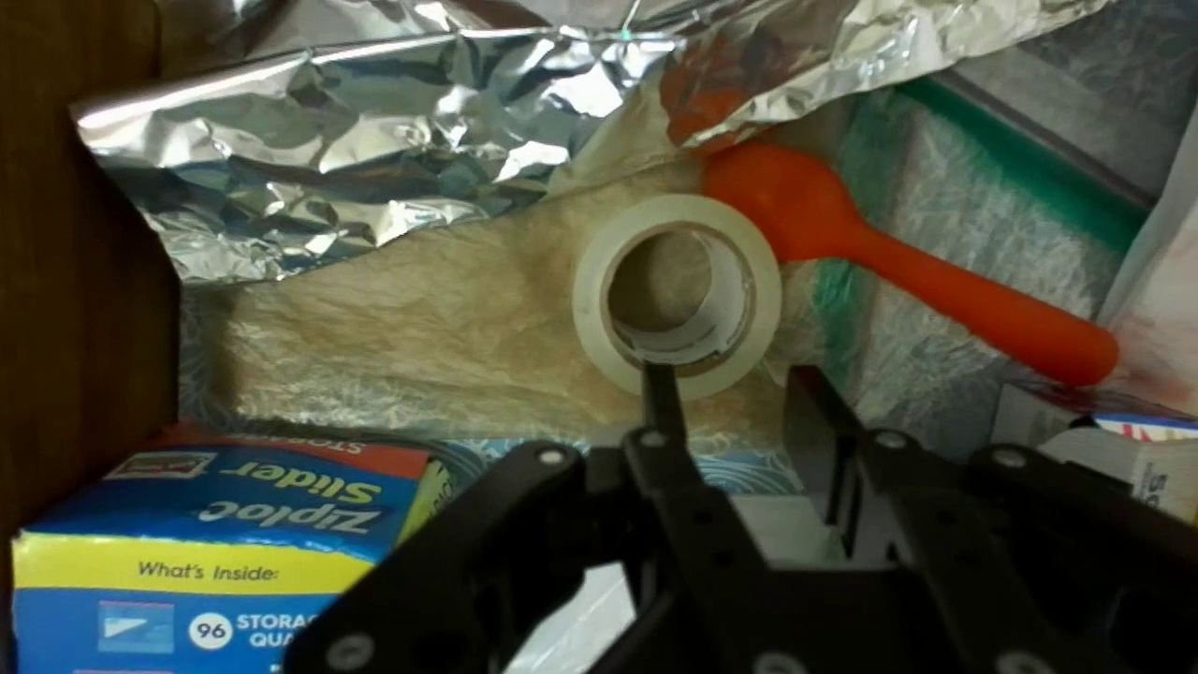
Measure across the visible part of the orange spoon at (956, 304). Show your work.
Actual size ~ 15.7 cm
Endpoints: (709, 157), (1092, 385)
Apparent size = sqrt((1092 - 709)**2 + (385 - 157)**2) = 446 px
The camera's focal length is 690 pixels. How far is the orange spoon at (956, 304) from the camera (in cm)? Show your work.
Depth = focal length * actual size / apparent size = 690 * 15.7 / 446 = 24.3 cm
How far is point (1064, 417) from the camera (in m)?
0.212
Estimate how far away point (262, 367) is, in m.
0.239
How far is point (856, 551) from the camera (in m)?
0.126
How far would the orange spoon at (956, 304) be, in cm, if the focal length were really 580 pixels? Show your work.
Depth = focal length * actual size / apparent size = 580 * 15.7 / 446 = 20.4 cm
